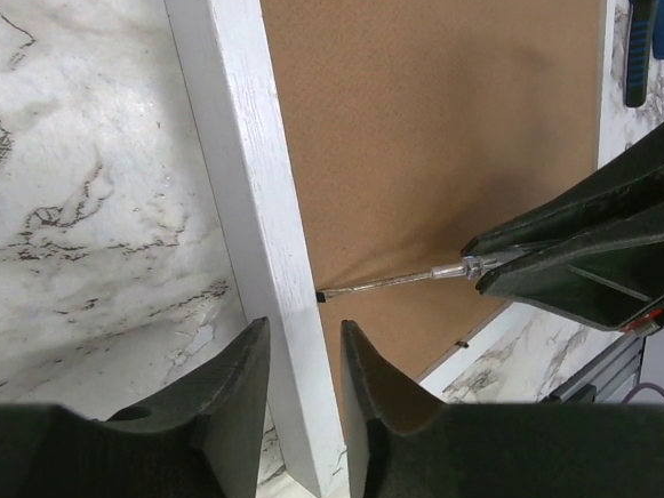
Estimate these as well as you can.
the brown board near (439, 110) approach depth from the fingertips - 11.6cm
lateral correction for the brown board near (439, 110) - right
